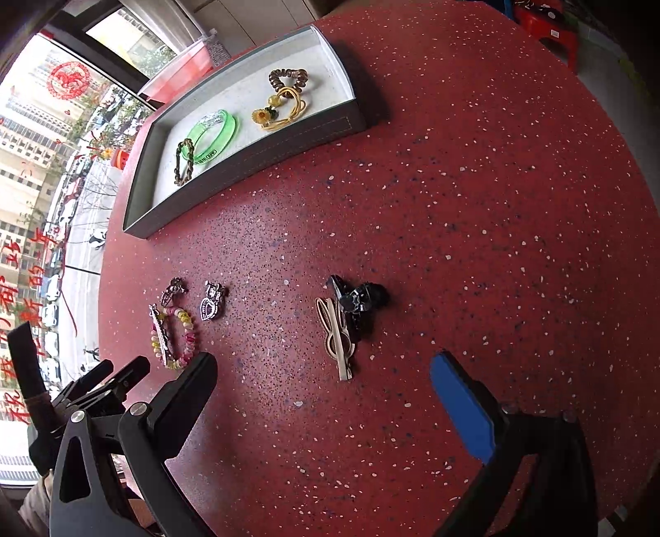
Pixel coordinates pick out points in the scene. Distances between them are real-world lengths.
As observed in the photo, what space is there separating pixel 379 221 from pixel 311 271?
0.057m

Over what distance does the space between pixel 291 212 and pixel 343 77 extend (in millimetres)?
141

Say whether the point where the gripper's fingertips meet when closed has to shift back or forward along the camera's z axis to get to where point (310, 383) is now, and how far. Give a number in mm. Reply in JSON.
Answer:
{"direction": "forward", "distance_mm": 31}

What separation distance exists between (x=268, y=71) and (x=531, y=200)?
33.2 centimetres

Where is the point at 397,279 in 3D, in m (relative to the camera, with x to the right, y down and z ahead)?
(0.046, -0.001, 0.153)

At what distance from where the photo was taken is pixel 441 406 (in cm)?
12.9

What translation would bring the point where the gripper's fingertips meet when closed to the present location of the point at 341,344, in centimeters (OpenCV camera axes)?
(1.0, 0.2, 2.5)

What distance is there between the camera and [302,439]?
15.5cm

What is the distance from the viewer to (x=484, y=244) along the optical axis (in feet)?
0.446

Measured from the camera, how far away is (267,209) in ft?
0.648

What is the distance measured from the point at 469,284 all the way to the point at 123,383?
0.269 metres

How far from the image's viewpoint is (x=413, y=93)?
17.1 cm

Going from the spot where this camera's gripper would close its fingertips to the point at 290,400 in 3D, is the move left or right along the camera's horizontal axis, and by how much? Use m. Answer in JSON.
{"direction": "left", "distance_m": 0.024}

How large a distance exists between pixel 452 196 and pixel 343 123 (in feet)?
0.322

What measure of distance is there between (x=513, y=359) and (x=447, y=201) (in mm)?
111

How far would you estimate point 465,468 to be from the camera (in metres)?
0.113

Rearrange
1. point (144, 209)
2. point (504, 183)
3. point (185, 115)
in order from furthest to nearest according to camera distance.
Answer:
point (185, 115) → point (144, 209) → point (504, 183)

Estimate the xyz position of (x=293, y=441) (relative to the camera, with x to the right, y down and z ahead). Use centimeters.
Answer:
(-2.2, 11.5, 15.7)

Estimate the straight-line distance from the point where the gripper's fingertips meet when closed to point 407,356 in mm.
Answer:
52

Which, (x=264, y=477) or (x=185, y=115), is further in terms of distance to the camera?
(x=185, y=115)

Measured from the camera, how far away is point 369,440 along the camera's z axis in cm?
14.0

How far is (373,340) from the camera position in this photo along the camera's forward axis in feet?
0.497

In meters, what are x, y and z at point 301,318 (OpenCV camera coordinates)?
(-0.015, 0.025, 0.171)

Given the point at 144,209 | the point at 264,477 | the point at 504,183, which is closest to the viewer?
the point at 504,183

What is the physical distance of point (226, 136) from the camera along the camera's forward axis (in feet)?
0.743

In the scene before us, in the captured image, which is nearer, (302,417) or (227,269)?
(302,417)
